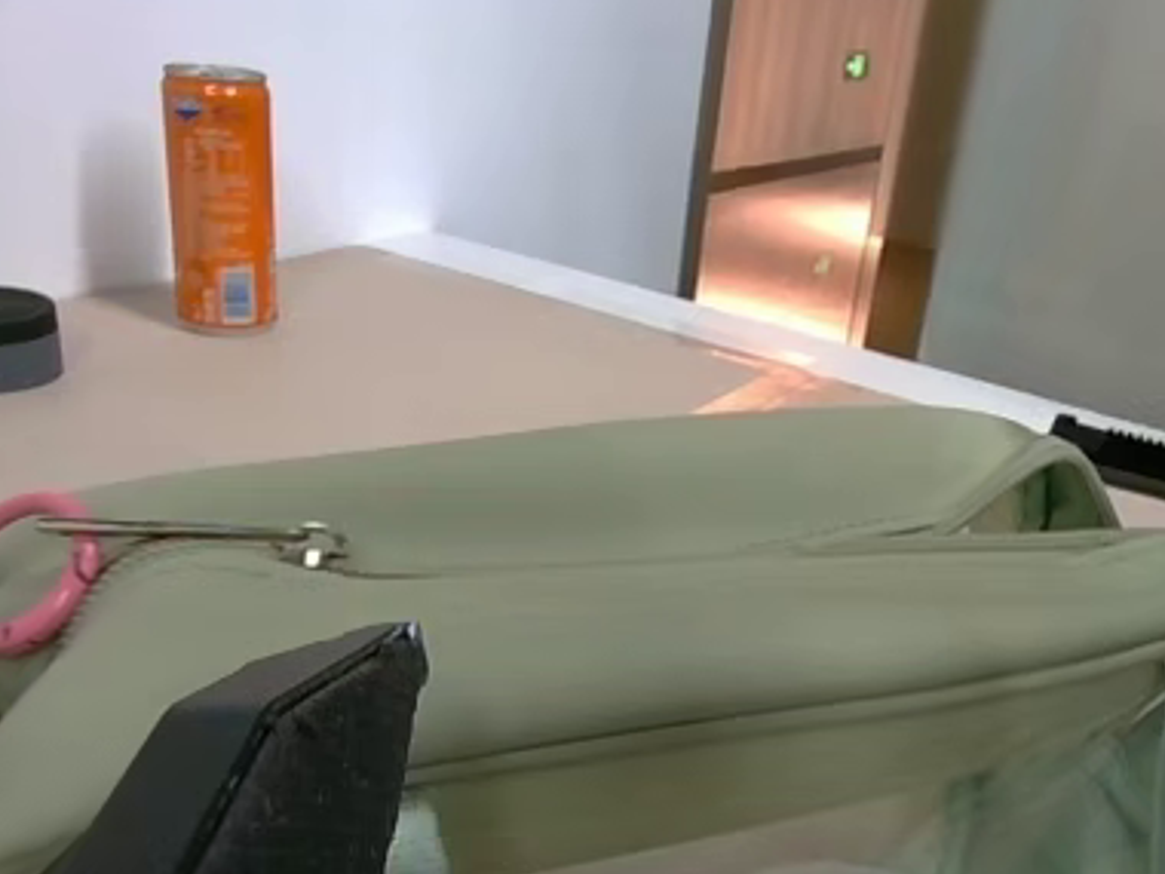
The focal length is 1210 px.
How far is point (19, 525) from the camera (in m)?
0.182
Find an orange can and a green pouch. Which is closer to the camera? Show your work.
Orange can: at (216, 102), depth ≈ 64.9 cm
Green pouch: at (841, 645), depth ≈ 16.0 cm
Depths: 16.0 < 64.9
Closer: green pouch
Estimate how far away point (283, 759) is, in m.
0.074
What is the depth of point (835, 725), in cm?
16.0
